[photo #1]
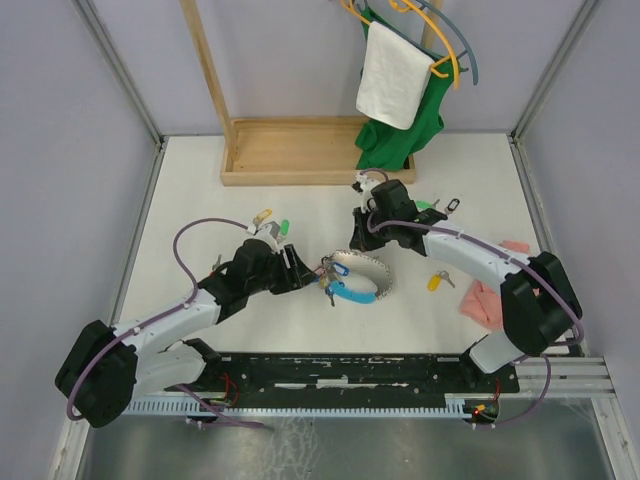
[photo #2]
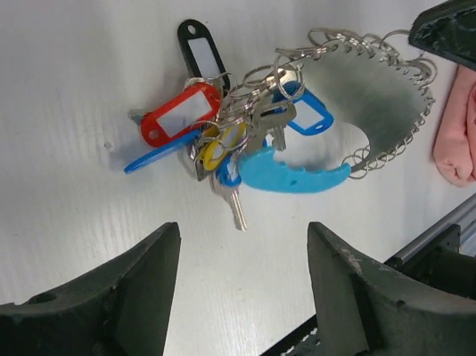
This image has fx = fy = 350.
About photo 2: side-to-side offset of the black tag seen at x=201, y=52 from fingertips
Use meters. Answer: left by 0.023
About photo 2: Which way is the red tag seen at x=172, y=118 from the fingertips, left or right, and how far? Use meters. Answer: left by 0.039
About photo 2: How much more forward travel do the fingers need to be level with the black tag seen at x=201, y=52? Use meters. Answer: 0.111
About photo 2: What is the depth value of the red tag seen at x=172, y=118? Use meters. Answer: 0.196
